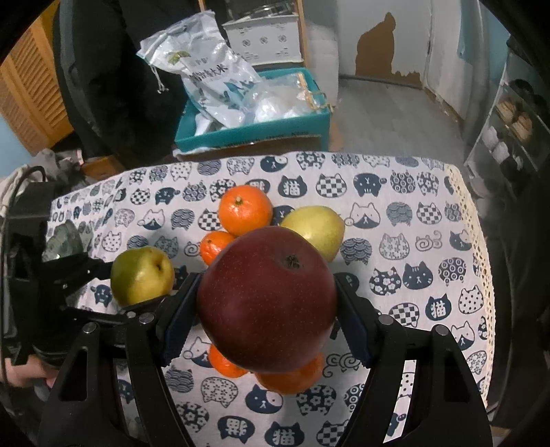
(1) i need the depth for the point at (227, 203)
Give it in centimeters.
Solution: roughly 23.9 centimeters
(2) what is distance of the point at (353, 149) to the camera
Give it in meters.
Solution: roughly 0.814 meters
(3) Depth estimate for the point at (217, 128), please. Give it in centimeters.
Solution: roughly 49.1 centimeters
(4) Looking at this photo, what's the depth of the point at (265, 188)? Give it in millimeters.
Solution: roughly 293 millimeters
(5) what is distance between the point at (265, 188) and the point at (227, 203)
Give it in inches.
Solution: roughly 2.9 inches
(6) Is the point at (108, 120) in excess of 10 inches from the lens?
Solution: yes
